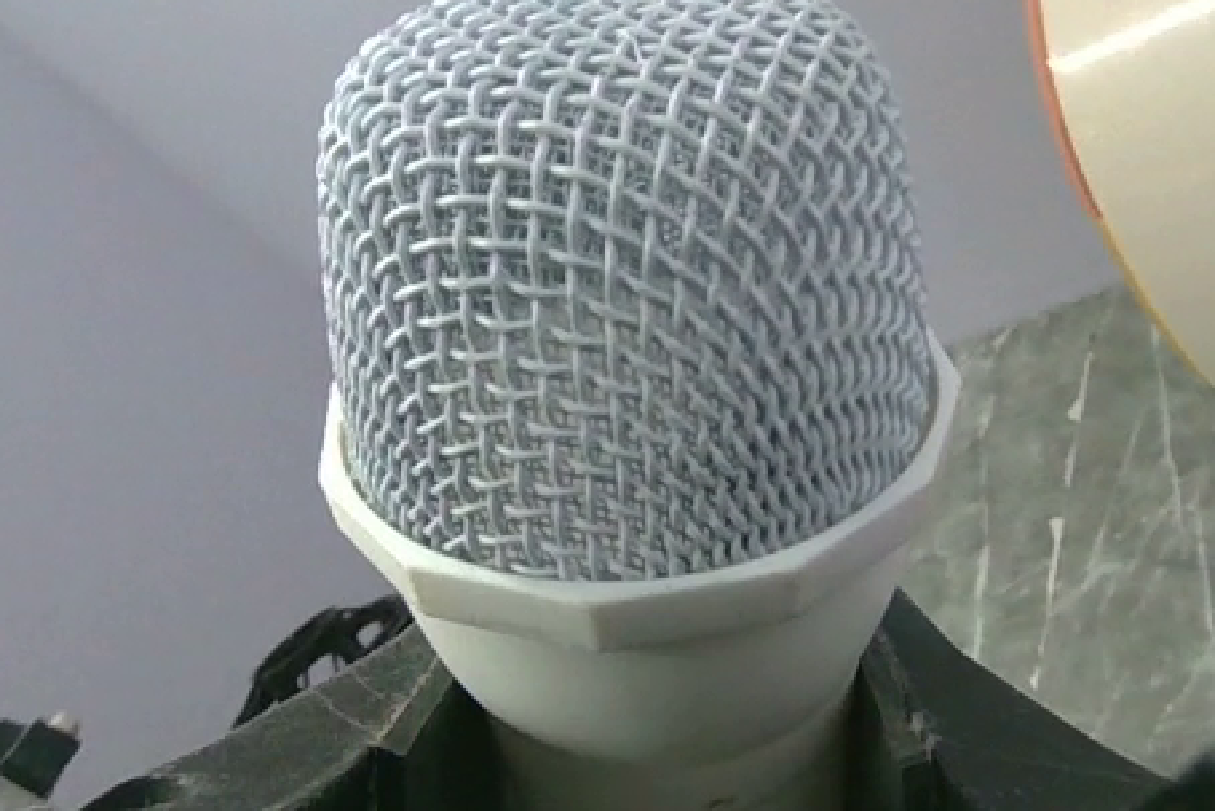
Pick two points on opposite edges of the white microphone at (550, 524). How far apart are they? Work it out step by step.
True span ≈ 4.1 cm
Opposite edges: (341, 526), (916, 521)
Span in the image = sqrt((916 - 341)^2 + (526 - 521)^2) = 575 px
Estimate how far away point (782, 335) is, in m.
0.076
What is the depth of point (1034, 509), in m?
0.564
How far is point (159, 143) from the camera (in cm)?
81.8
